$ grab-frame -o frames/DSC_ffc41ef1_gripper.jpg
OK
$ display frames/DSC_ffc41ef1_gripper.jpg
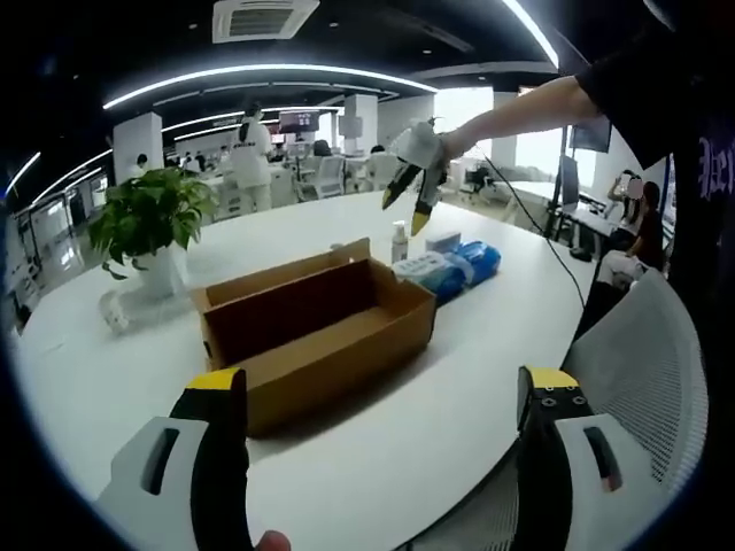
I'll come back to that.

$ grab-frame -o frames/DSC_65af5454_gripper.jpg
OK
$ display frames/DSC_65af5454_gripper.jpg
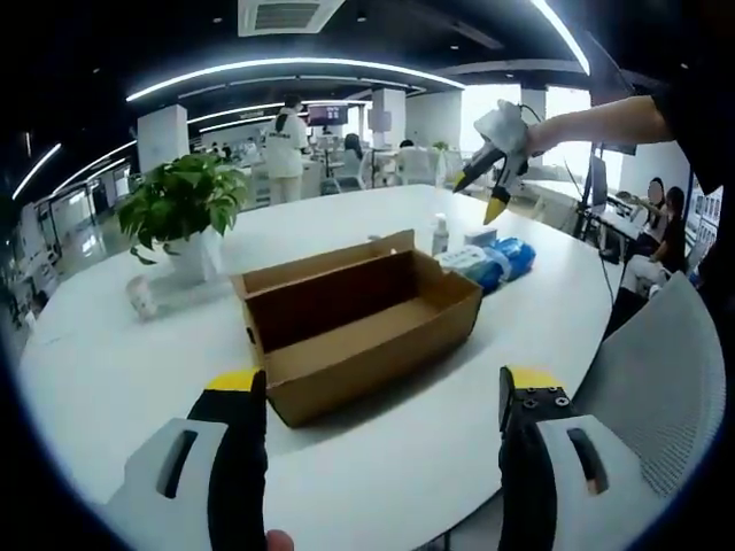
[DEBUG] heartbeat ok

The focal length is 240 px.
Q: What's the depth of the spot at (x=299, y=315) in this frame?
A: The depth is 13.3 inches.
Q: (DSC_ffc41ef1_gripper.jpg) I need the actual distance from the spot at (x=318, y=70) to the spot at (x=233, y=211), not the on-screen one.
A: Roughly 145.0 inches.
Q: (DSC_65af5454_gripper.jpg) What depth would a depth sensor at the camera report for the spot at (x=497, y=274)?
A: Looks like 17.6 inches.
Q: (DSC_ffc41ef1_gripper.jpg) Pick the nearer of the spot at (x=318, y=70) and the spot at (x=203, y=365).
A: The spot at (x=203, y=365) is nearer.
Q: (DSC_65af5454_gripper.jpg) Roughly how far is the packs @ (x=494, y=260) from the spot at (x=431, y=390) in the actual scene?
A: ~11.6 inches
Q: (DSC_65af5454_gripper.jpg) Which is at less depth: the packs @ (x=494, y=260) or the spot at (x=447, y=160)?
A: The packs @ (x=494, y=260), by the look of it.
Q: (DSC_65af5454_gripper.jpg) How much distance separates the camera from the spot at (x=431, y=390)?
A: It's about 10.7 inches away.
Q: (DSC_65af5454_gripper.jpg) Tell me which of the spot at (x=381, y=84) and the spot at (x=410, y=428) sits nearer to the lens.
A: The spot at (x=410, y=428).
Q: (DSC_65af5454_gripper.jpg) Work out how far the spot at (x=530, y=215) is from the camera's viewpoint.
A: Maybe 136.6 inches.
